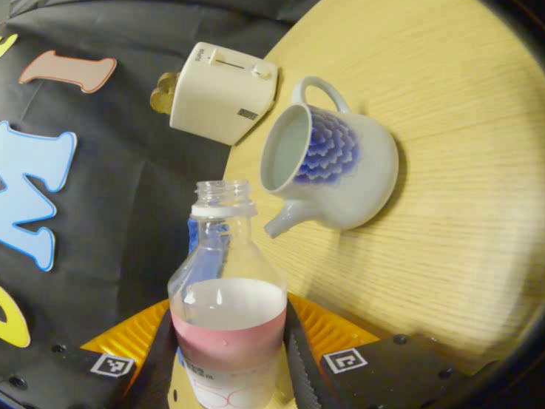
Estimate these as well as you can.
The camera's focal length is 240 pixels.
Checking: how far is pixel column 387, row 342 from my camera right now?
Answer:
around 77 mm
Which of these two is further from the camera: pixel column 188, row 318, pixel column 80, row 222?
Answer:
pixel column 80, row 222
If I'm looking through this camera, how far away is pixel column 77, row 168?
Answer:
around 392 mm
